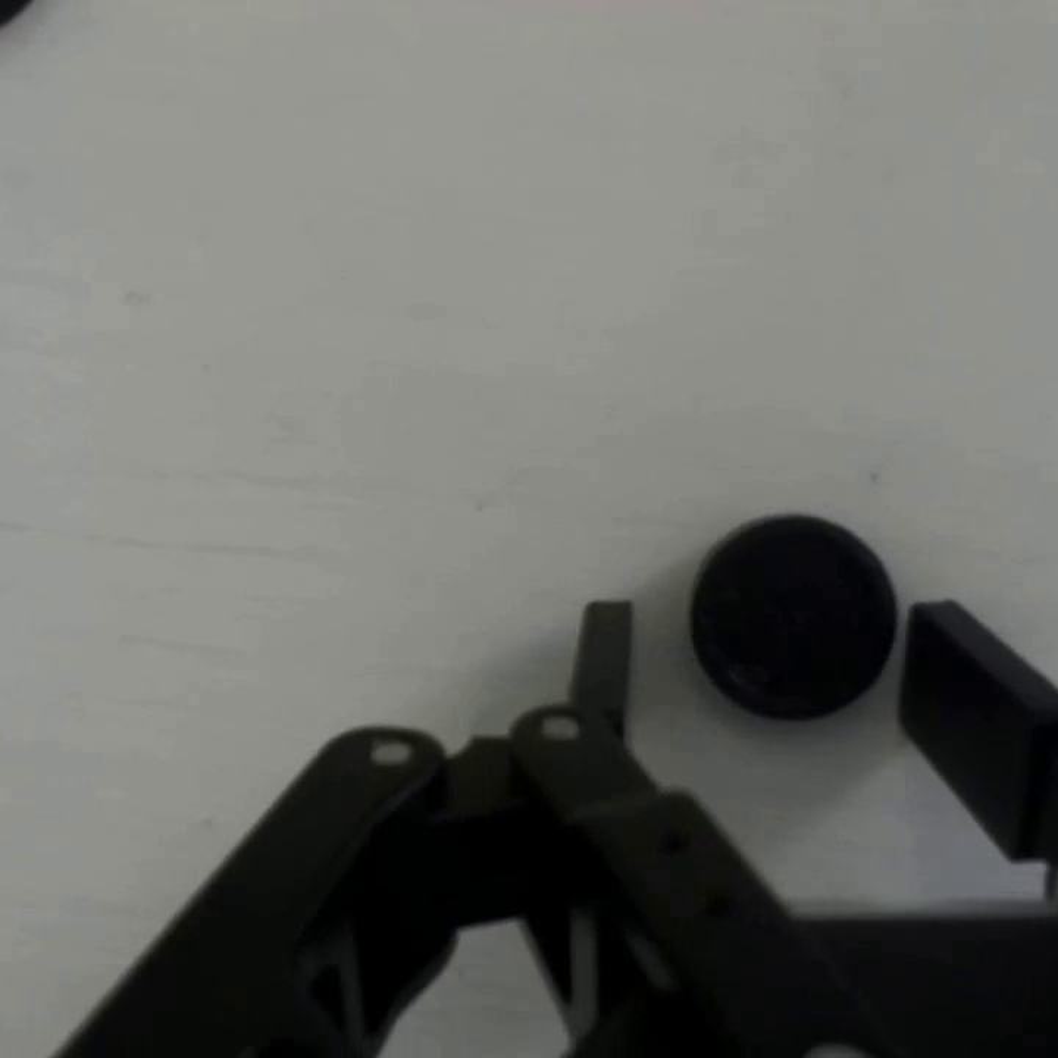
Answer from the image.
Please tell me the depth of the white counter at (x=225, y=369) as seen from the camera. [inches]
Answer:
Roughly 6.6 inches
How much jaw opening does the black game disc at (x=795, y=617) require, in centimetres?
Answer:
Roughly 3.2 centimetres
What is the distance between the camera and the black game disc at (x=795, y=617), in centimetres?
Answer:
Roughly 16.4 centimetres
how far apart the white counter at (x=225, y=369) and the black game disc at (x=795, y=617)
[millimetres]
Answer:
Roughly 96 millimetres
